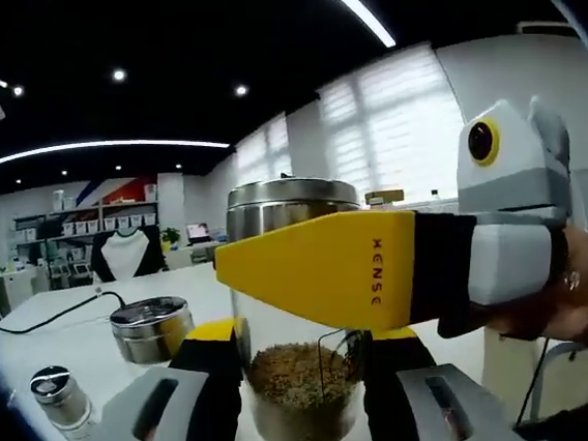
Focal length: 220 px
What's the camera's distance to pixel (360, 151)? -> The depth is 7.6 feet.
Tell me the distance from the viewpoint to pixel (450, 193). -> That's 5.4 feet.
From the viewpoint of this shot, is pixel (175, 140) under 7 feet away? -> No
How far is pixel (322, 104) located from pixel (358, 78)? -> Approximately 2.0 feet.
